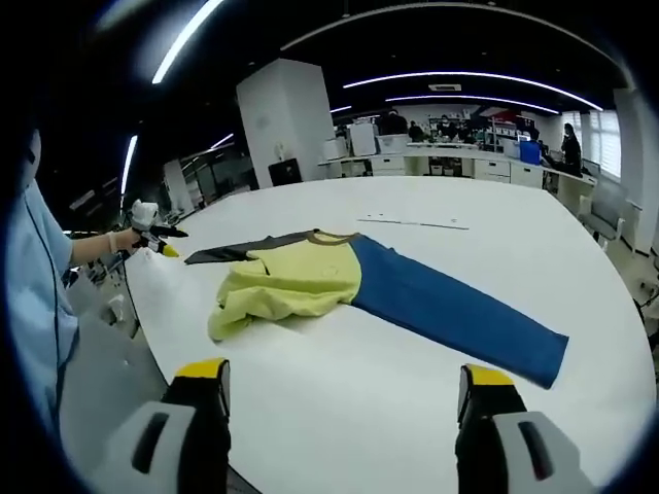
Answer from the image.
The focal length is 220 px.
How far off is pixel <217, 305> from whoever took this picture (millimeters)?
364
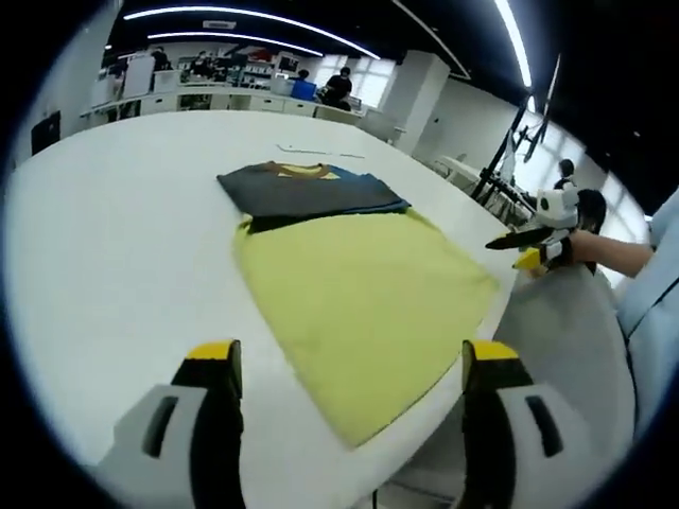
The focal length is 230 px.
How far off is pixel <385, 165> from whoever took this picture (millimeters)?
675
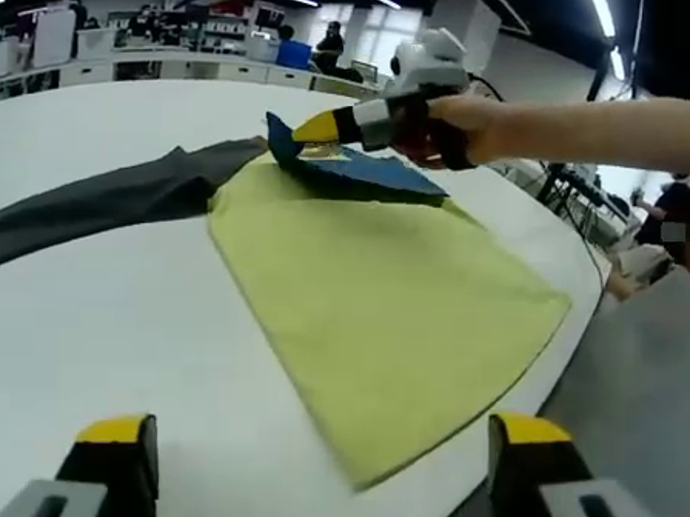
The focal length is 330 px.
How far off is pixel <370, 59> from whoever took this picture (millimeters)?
5140
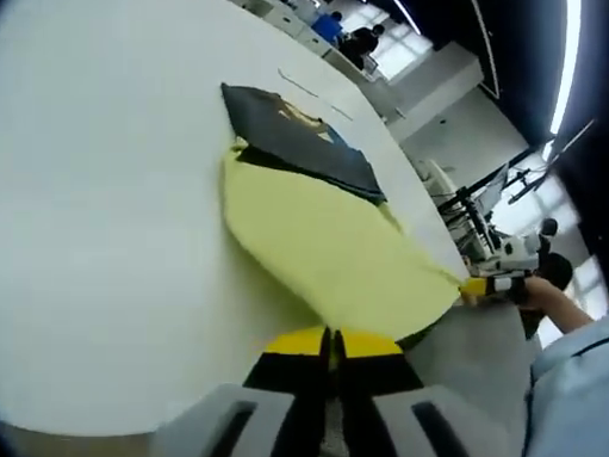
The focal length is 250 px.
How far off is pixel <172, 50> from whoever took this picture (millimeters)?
290
